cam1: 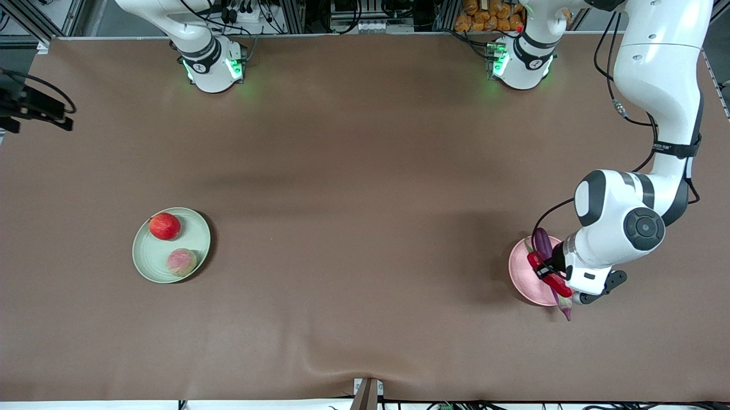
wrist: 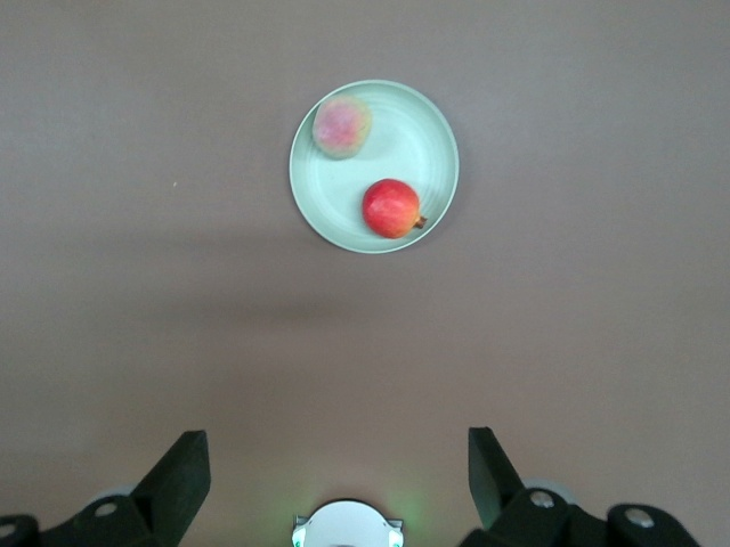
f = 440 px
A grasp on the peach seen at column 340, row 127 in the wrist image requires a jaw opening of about 2.5 inches.
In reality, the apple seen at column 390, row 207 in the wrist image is 2.9 inches wide.
